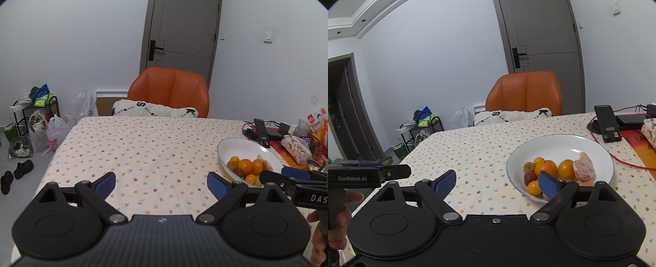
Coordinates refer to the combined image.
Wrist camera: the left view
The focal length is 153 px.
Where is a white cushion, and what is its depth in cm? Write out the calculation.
Pixel: (154, 110)
Opposite edges: (112, 107), (196, 109)
Apparent span = sqrt((196 - 112)^2 + (109 - 107)^2) = 84 px
Actual span: about 46.0 cm
Depth = focal length * actual span / apparent span = 153 * 46.0 / 84 = 83.8 cm
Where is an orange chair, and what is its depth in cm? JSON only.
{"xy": [170, 90], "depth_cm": 88.6}
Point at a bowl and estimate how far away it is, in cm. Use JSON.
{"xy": [223, 148], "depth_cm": 38.0}
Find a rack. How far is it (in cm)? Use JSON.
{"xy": [35, 111], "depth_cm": 129.0}
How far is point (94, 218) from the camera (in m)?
0.055
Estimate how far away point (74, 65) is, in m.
1.354
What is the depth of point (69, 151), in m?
0.333
